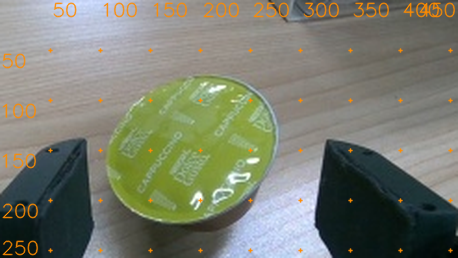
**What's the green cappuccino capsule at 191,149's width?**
0.053 m

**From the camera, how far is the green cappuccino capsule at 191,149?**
0.118 m

